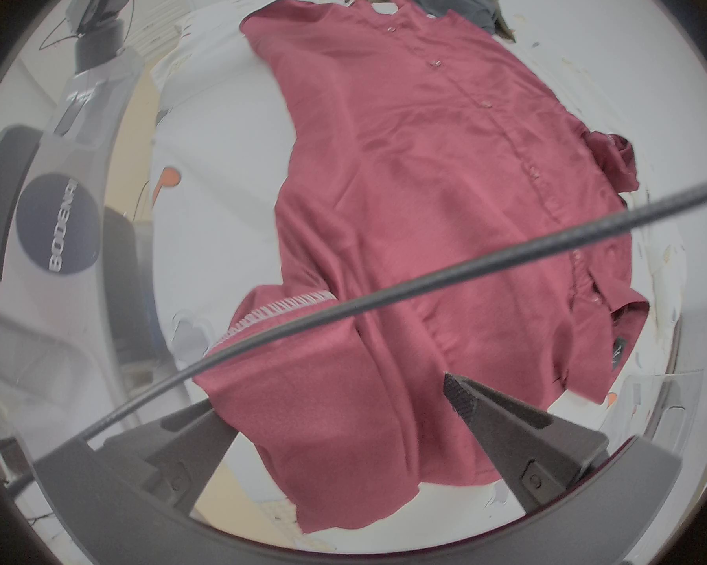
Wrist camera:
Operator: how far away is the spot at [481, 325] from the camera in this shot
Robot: 0.102 m
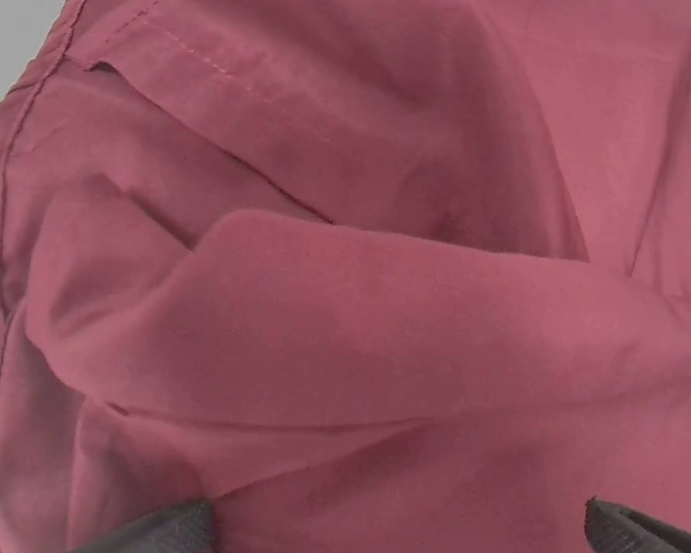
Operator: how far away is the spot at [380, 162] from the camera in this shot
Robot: 0.079 m
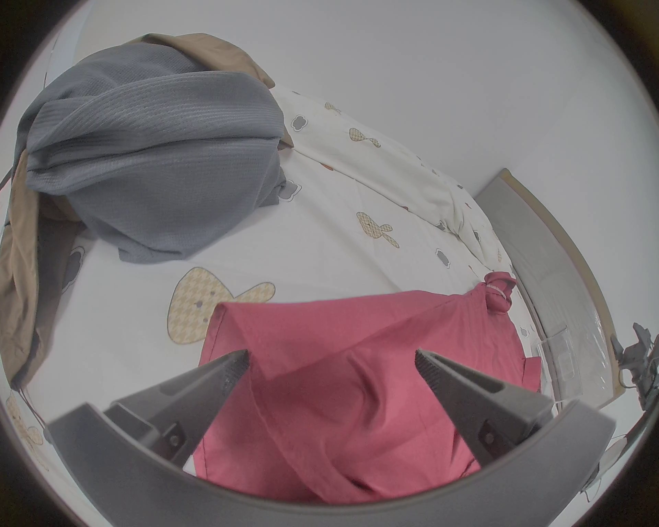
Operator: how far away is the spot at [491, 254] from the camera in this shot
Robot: 0.447 m
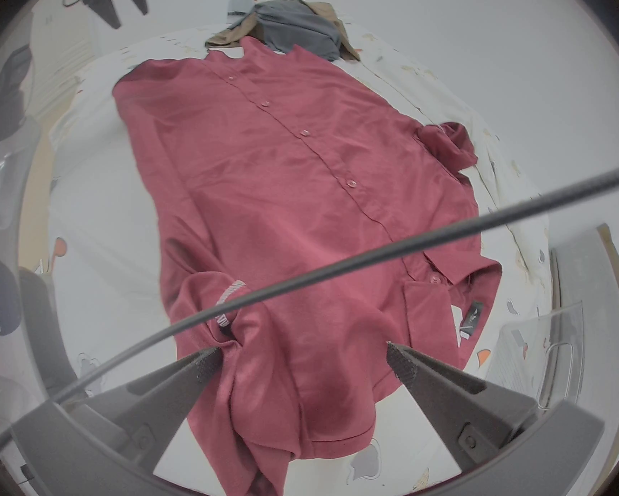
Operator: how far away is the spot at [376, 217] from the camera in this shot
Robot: 0.200 m
